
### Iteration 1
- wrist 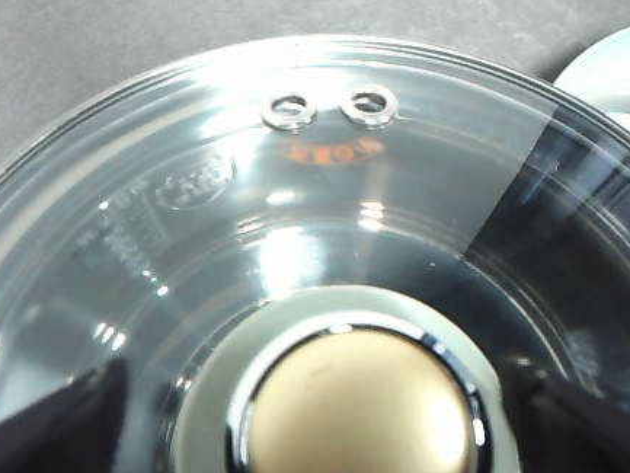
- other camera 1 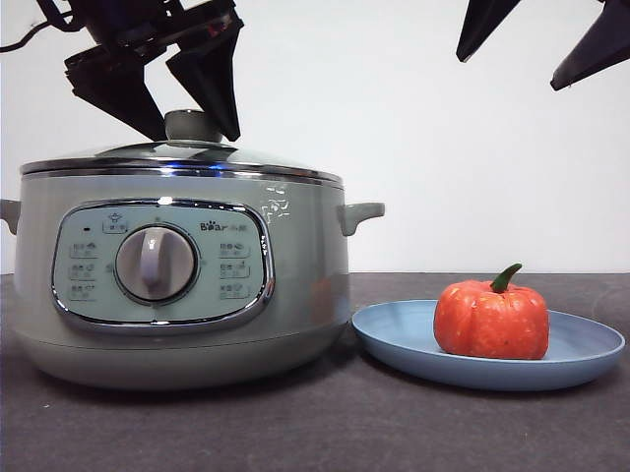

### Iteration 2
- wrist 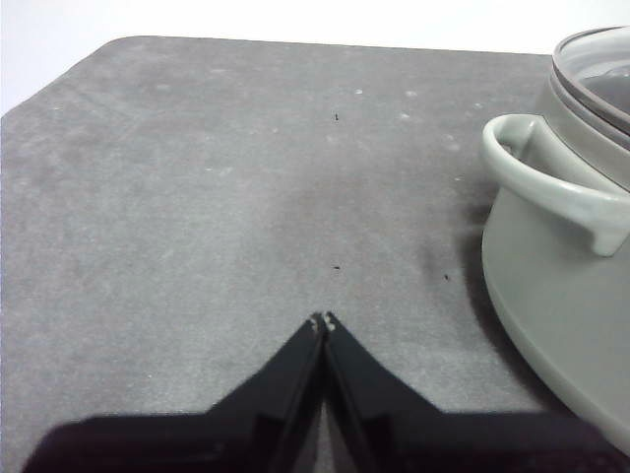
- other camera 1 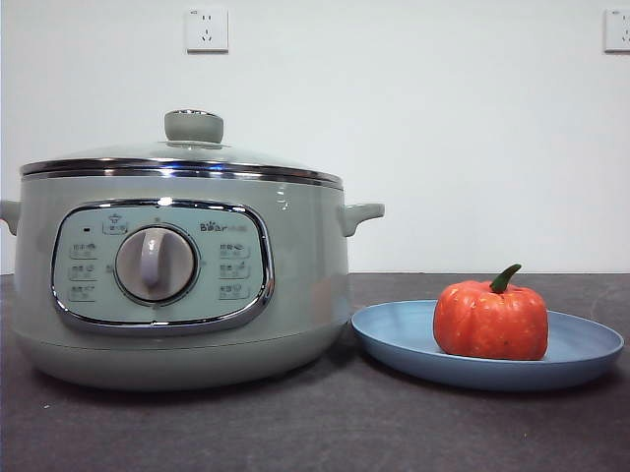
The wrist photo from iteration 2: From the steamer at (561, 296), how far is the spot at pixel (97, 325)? Just about 240 millimeters.
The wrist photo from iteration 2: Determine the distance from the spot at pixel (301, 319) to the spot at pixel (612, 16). Approximately 740 millimeters.
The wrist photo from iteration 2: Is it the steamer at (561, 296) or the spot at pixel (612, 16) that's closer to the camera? Closer: the steamer at (561, 296)
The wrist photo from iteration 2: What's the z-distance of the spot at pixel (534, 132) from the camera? Looks like 205 millimeters.
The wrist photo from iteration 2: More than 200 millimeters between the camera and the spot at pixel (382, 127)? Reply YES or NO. YES
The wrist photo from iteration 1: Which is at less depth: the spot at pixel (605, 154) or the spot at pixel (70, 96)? The spot at pixel (605, 154) is closer.
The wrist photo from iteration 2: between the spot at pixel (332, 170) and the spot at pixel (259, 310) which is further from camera It's the spot at pixel (332, 170).
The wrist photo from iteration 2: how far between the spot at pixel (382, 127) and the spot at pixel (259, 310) Estimated: 283 millimeters.
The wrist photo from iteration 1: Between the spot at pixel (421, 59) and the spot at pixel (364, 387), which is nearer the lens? That would be the spot at pixel (364, 387).
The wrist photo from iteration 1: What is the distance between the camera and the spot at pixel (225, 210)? About 213 millimeters.
